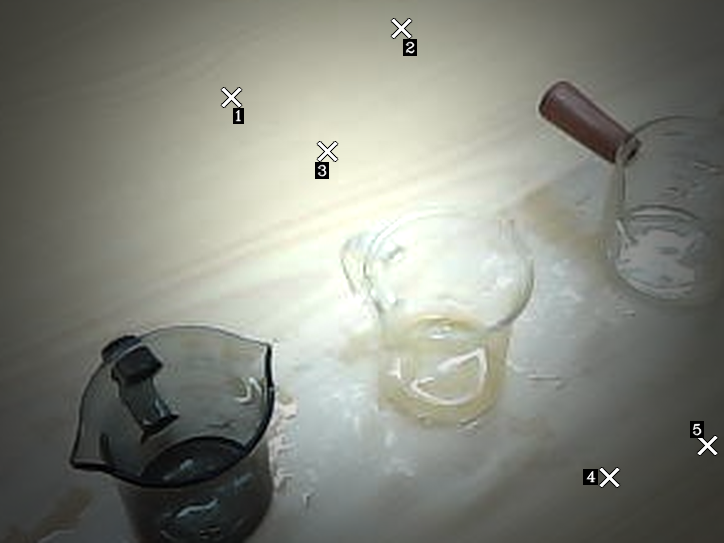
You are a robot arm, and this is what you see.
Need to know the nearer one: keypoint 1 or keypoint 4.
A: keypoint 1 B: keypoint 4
B
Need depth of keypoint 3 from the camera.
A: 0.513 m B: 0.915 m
A
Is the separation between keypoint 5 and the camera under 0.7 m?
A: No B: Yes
B
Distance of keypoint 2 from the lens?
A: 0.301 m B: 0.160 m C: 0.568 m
C
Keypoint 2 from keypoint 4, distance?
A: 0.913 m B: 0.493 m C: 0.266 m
C
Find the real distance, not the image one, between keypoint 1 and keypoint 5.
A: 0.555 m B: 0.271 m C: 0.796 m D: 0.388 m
B
